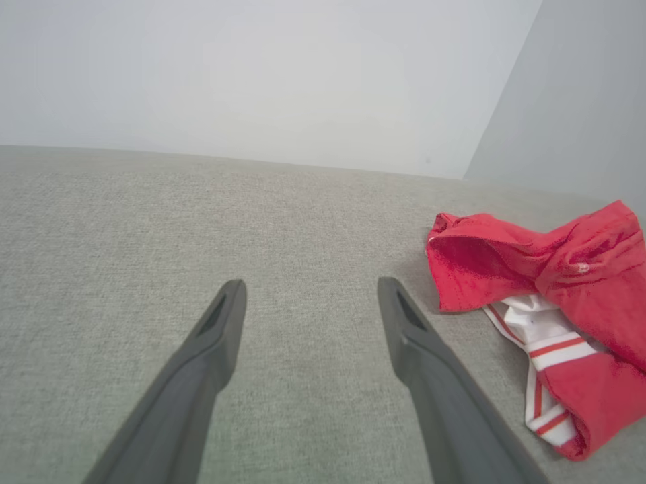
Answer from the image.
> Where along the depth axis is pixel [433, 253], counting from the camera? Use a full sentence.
The depth of pixel [433, 253] is 0.224 metres.
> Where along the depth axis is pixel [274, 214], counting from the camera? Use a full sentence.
The depth of pixel [274, 214] is 0.294 metres.
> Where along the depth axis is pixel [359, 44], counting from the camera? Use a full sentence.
The depth of pixel [359, 44] is 0.522 metres.
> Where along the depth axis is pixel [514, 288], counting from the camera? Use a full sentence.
The depth of pixel [514, 288] is 0.224 metres.
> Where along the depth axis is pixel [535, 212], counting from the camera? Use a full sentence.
The depth of pixel [535, 212] is 0.405 metres.
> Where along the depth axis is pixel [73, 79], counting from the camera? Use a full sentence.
The depth of pixel [73, 79] is 0.472 metres.
